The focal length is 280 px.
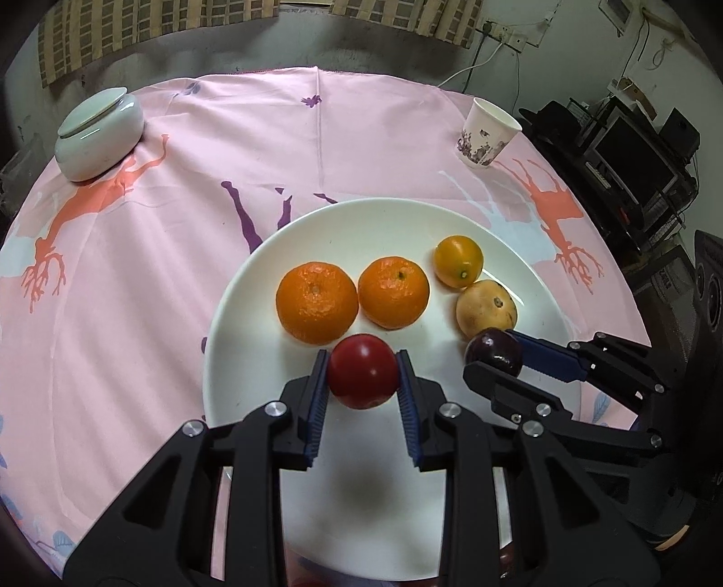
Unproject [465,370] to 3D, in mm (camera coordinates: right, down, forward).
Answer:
(53, 43, 131)

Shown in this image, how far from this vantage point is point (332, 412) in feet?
0.489

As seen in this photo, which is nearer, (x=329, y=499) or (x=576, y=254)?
(x=329, y=499)

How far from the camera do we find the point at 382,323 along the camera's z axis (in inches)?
6.63

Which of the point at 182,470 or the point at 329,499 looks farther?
the point at 329,499

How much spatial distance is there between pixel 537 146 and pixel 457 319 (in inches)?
44.73

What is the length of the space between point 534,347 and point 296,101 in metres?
0.395

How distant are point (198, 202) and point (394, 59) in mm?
940

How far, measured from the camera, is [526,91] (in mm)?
846

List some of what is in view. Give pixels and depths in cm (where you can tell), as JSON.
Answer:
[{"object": "lidded pale green bowl", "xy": [100, 133]}, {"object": "plum", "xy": [494, 352], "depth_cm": 13.0}, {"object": "white plate", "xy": [384, 221], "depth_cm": 20.5}, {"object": "red tomato", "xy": [363, 377], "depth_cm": 10.2}, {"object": "paper cup", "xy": [484, 133], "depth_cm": 27.9}]

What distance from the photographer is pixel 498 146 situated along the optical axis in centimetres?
28.8

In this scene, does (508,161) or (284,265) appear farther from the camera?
(508,161)

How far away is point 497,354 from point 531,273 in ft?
0.379

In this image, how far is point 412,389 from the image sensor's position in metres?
0.091

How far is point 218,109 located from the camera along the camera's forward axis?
281mm

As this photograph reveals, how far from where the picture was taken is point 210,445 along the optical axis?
0.207ft

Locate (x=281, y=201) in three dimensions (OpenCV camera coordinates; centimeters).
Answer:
(-6.7, -7.2, 22.0)

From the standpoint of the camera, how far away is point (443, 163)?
1.018 feet
